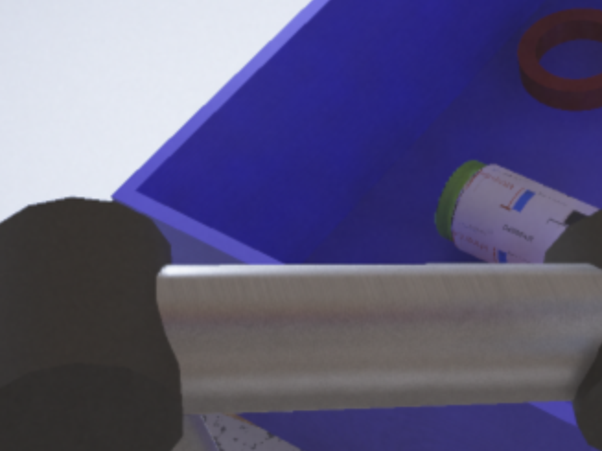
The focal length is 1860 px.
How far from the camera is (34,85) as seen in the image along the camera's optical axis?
2.77 metres

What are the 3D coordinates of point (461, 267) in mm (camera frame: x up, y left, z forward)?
(-19, -71, 817)

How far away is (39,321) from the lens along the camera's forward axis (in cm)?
72.8

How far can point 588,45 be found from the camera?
166.3 cm

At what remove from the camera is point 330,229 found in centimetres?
156.0

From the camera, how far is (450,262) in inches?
59.81

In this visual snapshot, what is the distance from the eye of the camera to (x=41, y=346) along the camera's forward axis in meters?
0.72

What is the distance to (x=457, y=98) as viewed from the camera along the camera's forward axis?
1645 mm

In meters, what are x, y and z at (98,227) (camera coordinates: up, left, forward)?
(-0.001, 0.082, 0.763)

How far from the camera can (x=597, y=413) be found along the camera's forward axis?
0.82 m

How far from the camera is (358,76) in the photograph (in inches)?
59.21
